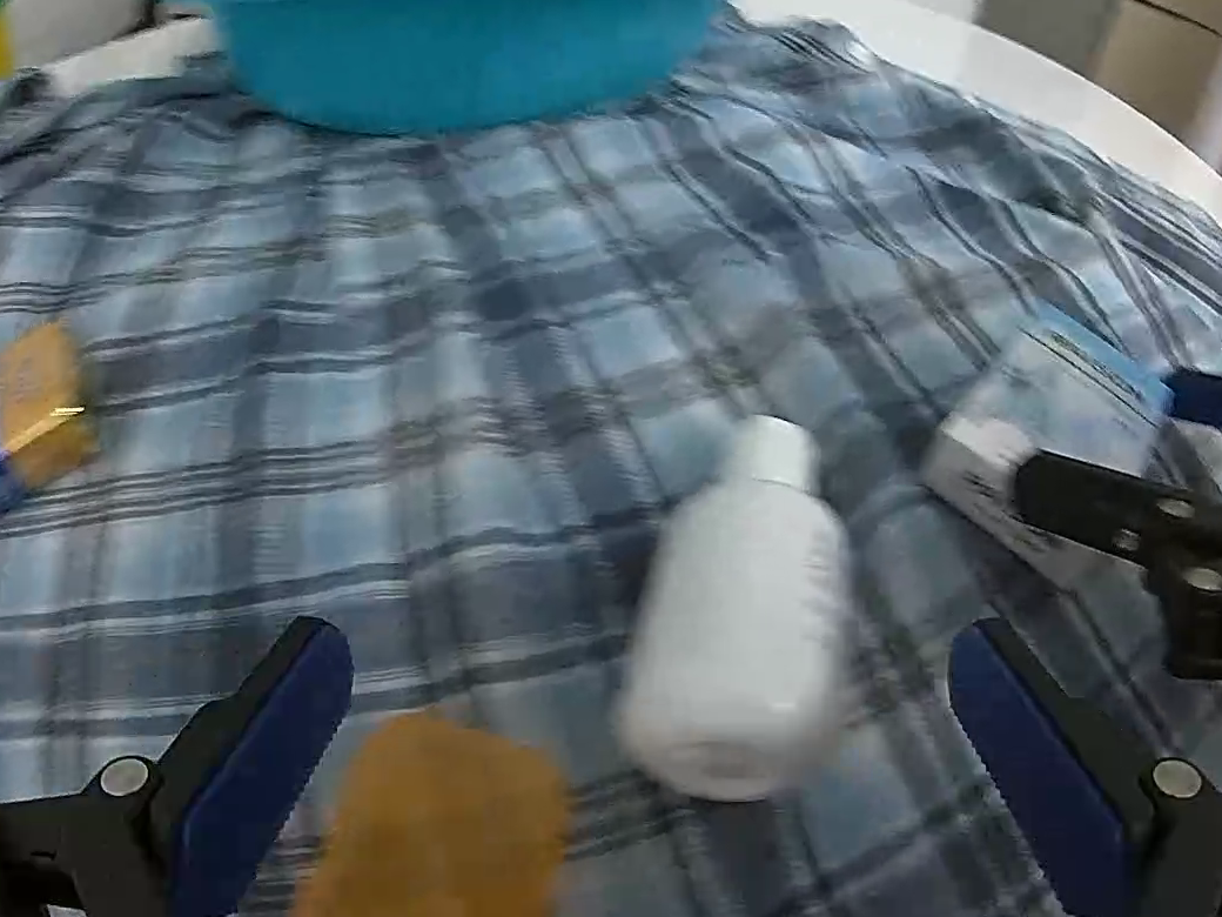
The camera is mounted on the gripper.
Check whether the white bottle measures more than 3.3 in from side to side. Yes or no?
no

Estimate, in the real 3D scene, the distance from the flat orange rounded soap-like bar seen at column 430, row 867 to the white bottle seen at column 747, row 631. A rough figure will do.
around 3 in

